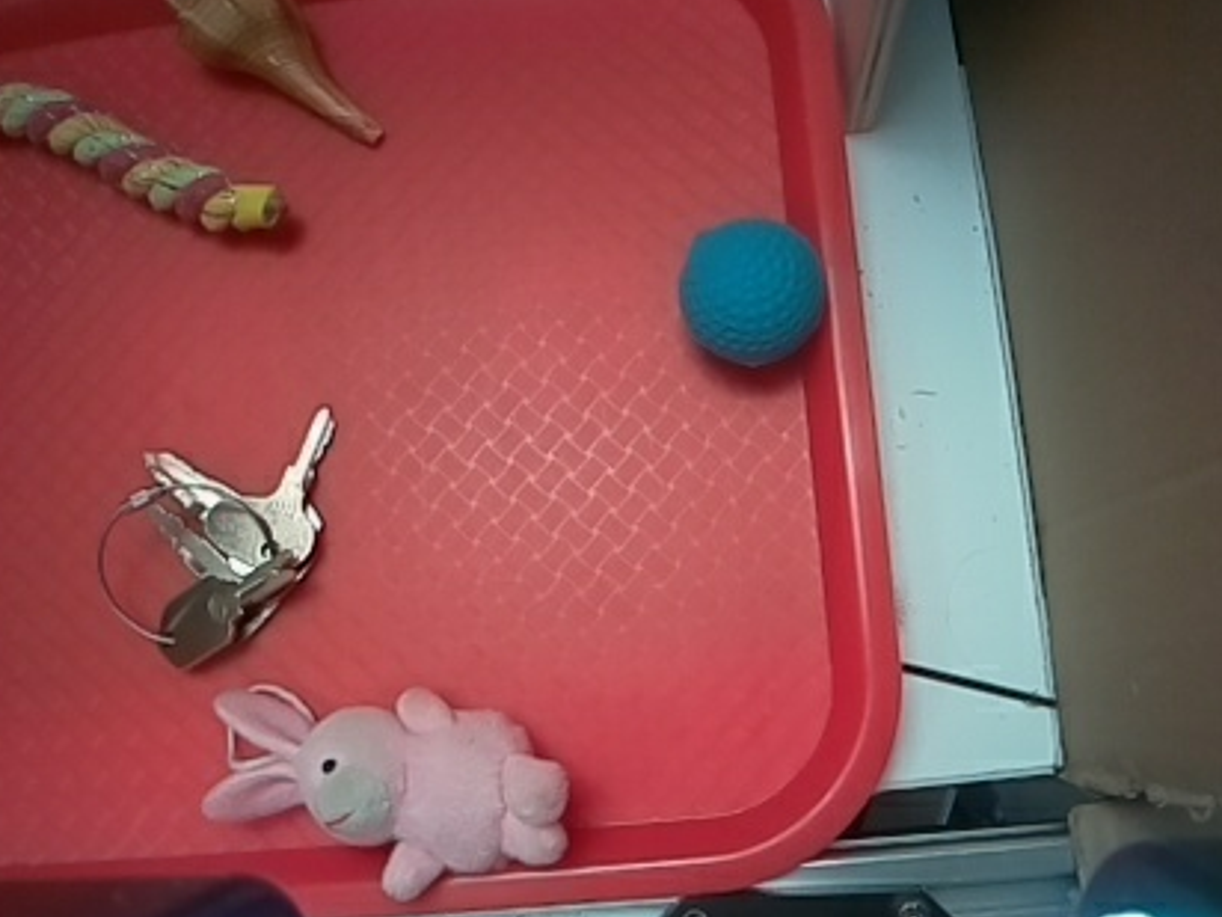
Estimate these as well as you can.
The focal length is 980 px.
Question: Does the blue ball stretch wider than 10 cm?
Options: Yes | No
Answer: No

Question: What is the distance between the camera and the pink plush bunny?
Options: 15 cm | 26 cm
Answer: 26 cm

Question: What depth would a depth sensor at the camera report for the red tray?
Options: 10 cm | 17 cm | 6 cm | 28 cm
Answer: 28 cm

